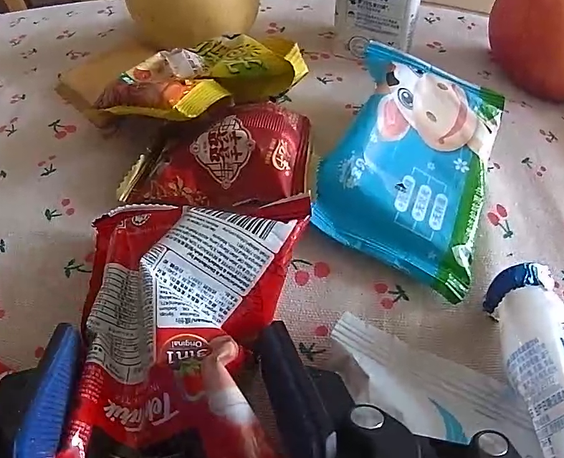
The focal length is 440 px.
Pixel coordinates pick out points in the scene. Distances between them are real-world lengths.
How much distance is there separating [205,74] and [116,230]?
86 millimetres

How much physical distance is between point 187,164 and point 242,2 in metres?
0.117

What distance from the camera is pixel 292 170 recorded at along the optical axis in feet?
0.494

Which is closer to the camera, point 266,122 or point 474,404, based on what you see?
point 474,404

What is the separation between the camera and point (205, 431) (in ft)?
0.277

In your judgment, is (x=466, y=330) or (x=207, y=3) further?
(x=207, y=3)

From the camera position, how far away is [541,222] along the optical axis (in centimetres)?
17.4

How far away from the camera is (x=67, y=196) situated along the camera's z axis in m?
0.171

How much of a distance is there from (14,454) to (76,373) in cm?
3.3

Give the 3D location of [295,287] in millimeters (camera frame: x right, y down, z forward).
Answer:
(5, 20, 150)

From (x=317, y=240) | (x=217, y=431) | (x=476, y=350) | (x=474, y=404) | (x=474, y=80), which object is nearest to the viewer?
(x=217, y=431)

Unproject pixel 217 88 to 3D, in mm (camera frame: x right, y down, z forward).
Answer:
(-24, -55, 165)

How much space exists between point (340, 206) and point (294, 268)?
27 millimetres

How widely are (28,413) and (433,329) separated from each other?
123 mm

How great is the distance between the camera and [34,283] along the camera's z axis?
143mm

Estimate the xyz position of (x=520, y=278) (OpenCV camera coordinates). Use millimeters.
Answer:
(72, 14, 117)

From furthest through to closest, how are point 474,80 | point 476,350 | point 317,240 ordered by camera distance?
point 474,80, point 317,240, point 476,350

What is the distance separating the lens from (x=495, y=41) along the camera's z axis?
0.790 feet

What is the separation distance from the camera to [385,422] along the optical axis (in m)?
0.077

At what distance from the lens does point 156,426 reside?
8.7cm

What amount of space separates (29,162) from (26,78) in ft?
0.306

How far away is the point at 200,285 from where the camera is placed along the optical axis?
0.110 m

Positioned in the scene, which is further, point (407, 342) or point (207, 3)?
point (207, 3)
